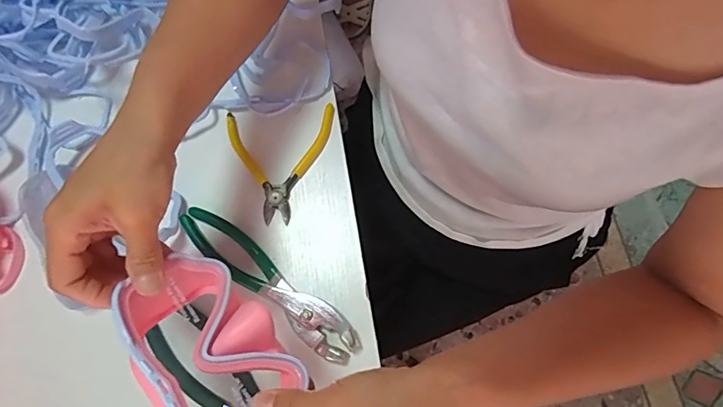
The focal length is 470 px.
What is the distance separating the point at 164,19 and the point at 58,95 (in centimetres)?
25.4

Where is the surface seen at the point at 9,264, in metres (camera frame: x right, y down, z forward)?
(-0.343, 0.059, 0.456)

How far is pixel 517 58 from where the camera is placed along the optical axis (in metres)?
0.252

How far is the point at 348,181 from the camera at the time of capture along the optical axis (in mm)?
454

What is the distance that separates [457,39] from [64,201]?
25.1 centimetres

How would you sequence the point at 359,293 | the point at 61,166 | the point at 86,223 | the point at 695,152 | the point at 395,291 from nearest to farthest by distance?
the point at 695,152 → the point at 86,223 → the point at 359,293 → the point at 61,166 → the point at 395,291

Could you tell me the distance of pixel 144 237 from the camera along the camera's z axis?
289mm

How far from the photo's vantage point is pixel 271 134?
0.470 meters

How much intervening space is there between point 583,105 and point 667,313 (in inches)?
6.23

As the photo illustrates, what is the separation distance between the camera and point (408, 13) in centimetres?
28.5

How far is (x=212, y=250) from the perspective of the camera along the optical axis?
43.8 centimetres

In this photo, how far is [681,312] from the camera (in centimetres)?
30.0

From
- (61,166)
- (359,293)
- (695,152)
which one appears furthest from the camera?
(61,166)

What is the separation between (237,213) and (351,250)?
118 mm

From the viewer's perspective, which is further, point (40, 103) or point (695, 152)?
point (40, 103)

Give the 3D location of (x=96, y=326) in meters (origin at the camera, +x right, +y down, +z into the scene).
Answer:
(-0.250, 0.116, 0.441)

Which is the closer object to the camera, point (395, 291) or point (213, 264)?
point (213, 264)

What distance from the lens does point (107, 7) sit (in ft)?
1.531

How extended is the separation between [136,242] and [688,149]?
311 millimetres

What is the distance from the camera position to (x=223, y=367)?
298 millimetres

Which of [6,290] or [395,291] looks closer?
[6,290]

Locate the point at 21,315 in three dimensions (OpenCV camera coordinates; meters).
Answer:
(-0.322, 0.106, 0.442)

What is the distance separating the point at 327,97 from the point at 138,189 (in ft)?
0.777
